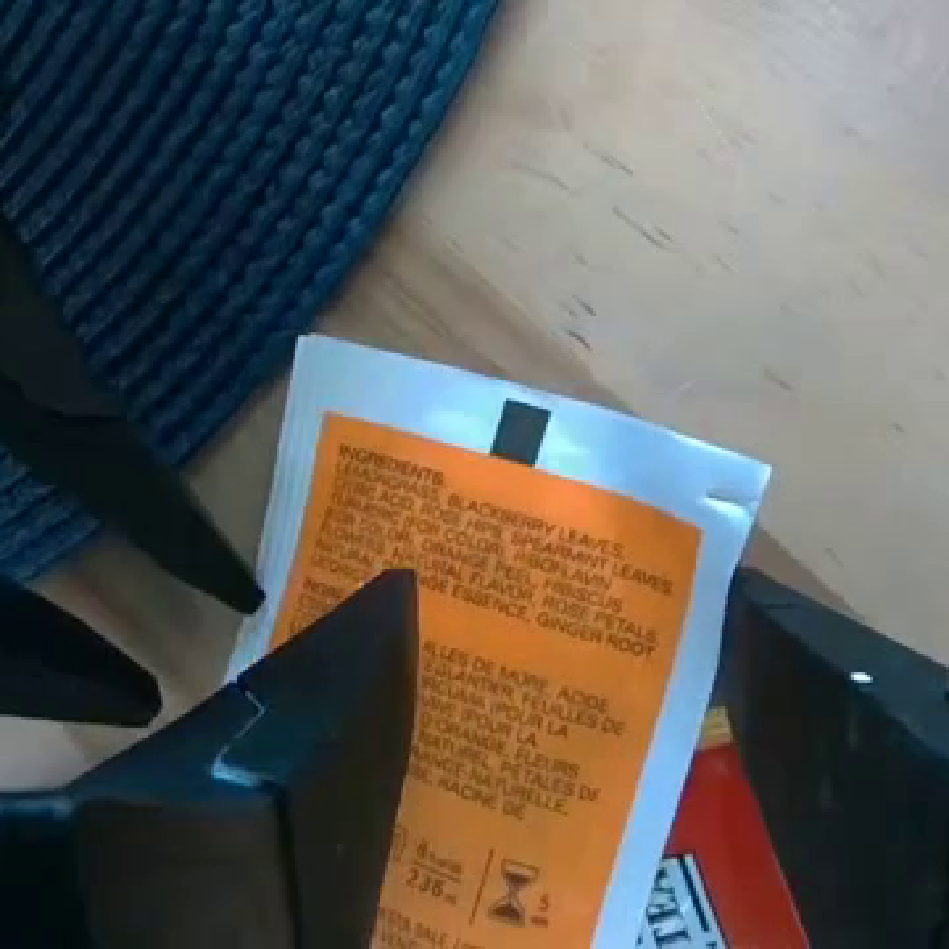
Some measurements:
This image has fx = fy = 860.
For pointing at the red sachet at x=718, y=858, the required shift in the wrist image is down.
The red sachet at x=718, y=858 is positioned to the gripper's right.
